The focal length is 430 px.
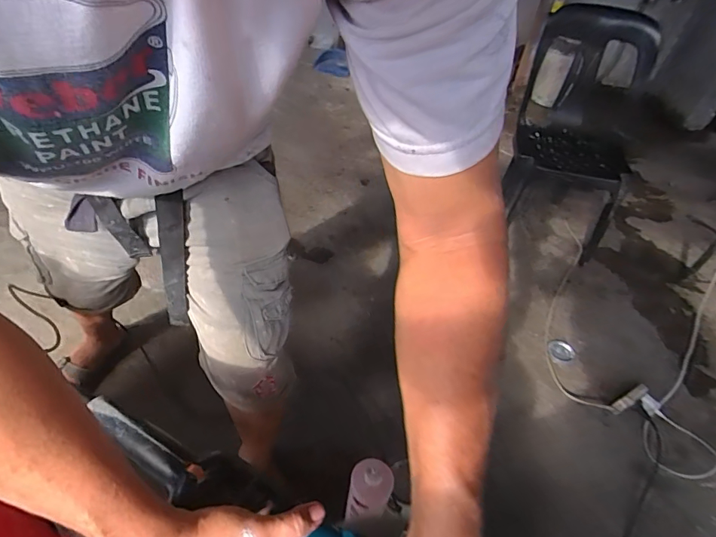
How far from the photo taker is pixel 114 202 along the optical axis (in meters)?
0.507

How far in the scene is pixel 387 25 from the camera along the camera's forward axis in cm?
21.7

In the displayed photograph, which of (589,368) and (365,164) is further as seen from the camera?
(365,164)

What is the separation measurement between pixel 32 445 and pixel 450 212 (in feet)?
0.989

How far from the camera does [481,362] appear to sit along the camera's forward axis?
0.956 ft

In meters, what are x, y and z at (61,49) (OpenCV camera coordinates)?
(-0.150, -0.111, 0.216)

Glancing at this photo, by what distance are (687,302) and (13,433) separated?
1895 millimetres

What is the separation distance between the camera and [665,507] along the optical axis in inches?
39.63

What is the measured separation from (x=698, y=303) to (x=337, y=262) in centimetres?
127.7

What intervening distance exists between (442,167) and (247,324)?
0.390 meters

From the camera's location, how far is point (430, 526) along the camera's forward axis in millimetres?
267

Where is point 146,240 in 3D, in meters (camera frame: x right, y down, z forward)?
(-0.280, -0.036, 0.564)

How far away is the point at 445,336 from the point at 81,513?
26.8cm

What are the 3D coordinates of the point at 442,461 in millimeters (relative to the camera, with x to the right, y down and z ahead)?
(54, 125, 275)

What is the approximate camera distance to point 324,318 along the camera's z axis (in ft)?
4.354

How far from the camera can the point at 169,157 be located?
0.342 m

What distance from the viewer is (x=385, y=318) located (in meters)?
1.263

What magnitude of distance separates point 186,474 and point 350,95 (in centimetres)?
203.4

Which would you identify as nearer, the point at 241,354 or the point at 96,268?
the point at 241,354

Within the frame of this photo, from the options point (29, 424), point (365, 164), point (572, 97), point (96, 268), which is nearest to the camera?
point (29, 424)

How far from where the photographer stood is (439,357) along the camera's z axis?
0.970 ft

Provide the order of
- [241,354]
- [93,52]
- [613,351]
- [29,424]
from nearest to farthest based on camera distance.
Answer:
[93,52] → [29,424] → [241,354] → [613,351]

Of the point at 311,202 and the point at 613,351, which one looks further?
the point at 311,202
